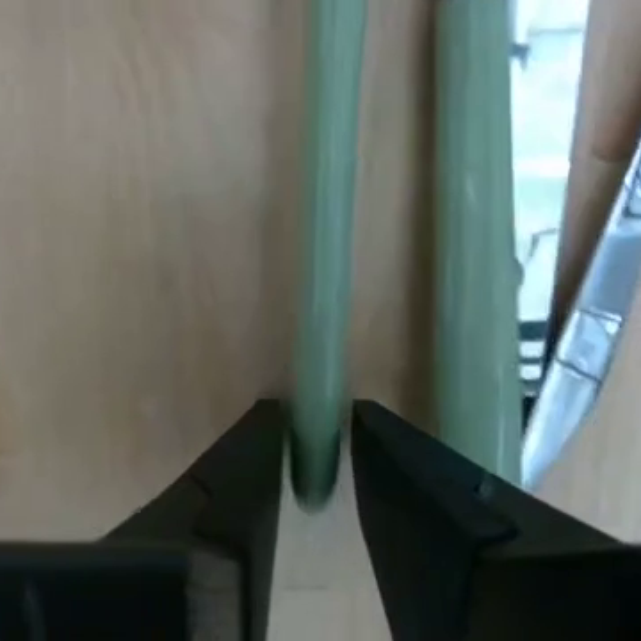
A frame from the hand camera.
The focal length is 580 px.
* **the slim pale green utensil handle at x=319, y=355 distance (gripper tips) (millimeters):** 18
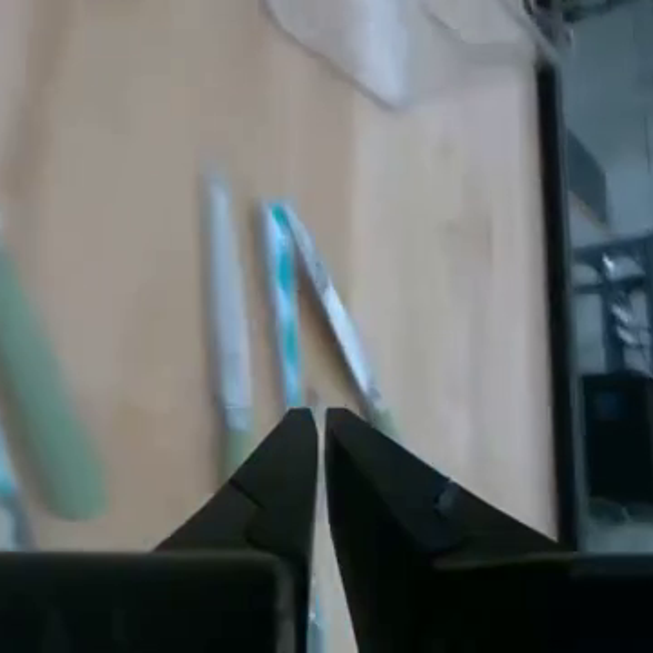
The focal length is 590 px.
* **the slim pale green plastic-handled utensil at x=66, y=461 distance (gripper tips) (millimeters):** 131
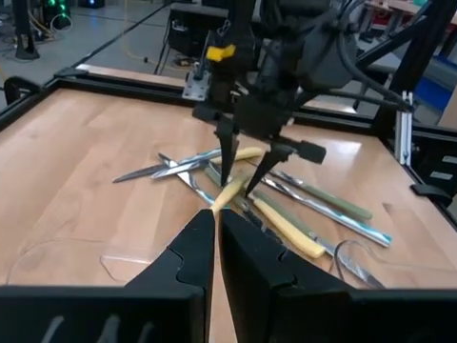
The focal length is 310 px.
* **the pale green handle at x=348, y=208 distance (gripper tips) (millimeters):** 408
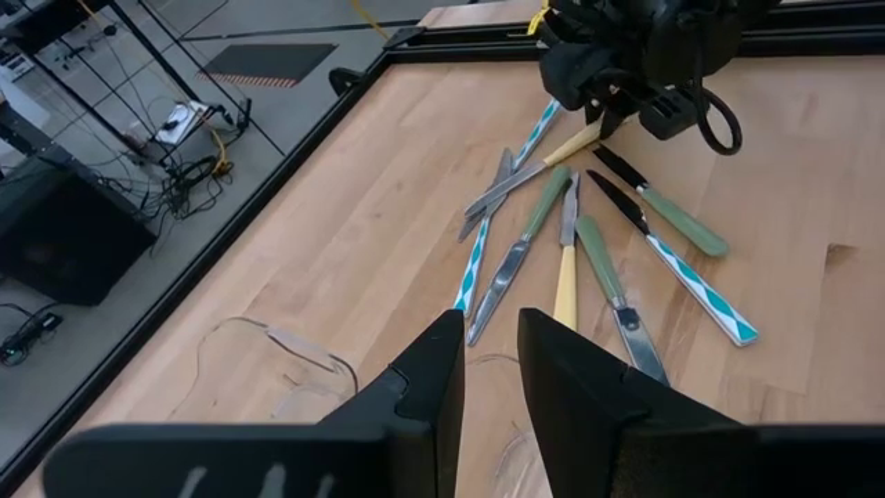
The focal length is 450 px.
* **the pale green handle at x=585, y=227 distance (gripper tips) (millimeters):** 340
